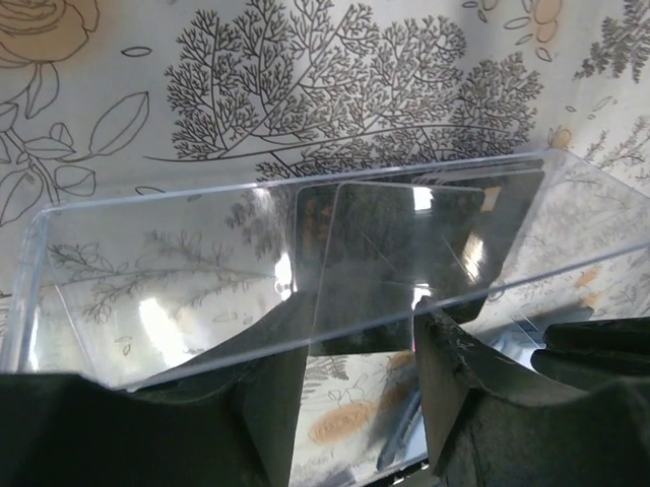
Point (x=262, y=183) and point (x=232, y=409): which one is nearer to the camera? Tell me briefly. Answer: Point (x=232, y=409), by the look of it.
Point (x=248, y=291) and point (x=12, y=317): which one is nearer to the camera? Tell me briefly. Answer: Point (x=12, y=317), by the look of it.
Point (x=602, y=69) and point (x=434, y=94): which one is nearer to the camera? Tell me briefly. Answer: Point (x=434, y=94), by the look of it.
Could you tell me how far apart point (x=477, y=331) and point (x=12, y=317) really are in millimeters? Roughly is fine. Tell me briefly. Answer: Roughly 220 mm in a straight line.
